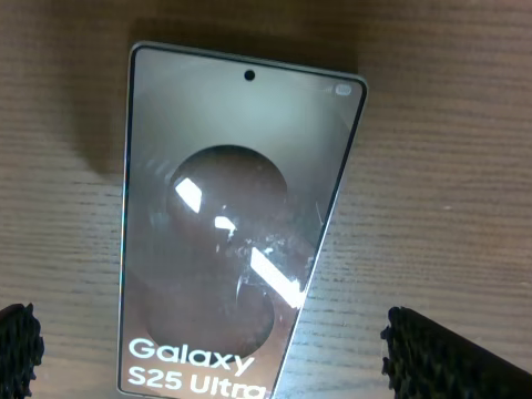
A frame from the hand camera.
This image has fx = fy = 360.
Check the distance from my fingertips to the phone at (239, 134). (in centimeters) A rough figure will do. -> approx. 6 cm
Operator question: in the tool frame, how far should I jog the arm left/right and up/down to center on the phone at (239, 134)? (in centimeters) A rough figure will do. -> right: 1 cm / up: 4 cm
